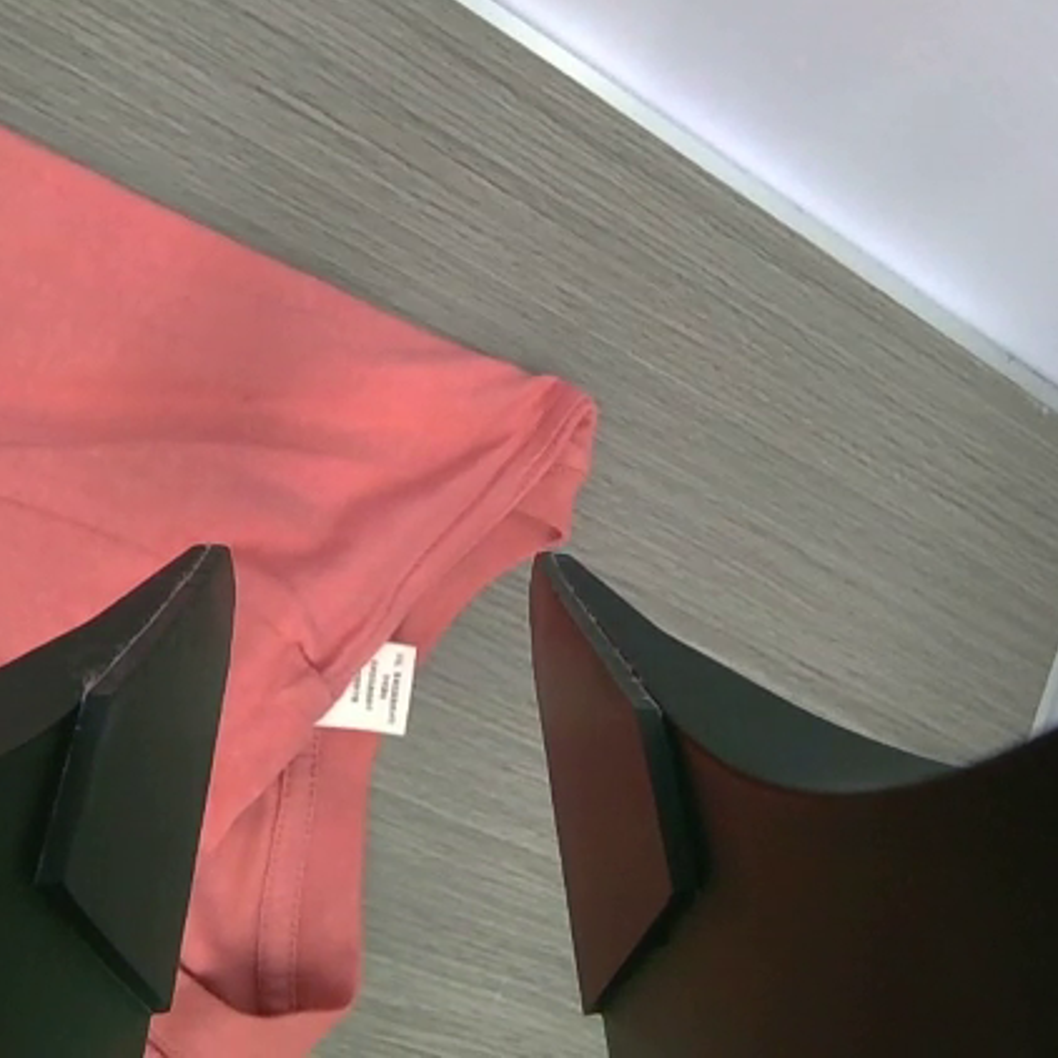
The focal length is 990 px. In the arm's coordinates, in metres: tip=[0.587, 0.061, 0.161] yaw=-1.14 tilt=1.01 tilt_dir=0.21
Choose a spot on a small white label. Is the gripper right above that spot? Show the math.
Small white label: at (382, 690)
Spot straight below the gripper: (229, 561)
Offset right in the image ≈ 0.046 m
Offset up in the image ≈ -0.038 m
Image right, in the arm's axes = (cos(yaw), sin(yaw)) = (cos(-1.14), sin(-1.14)) = (0.418, -0.909)
Image up, in the arm's axes = (-sin(yaw), cos(yaw)) = (0.909, 0.418)
Move = offset right × image right + offset up × image up = 0.046 × (0.418, -0.909) + (-0.038) × (0.909, 0.418) = (-0.015, -0.058) m
Goal = tip + move = (0.587, 0.061) + (-0.015, -0.058) = (0.572, 0.003) m
Distance to move = √((-0.015)² + (-0.058)²) = 0.060 m
Lined up (within 0.02 m)? 0.060 ≥ 0.02, so no
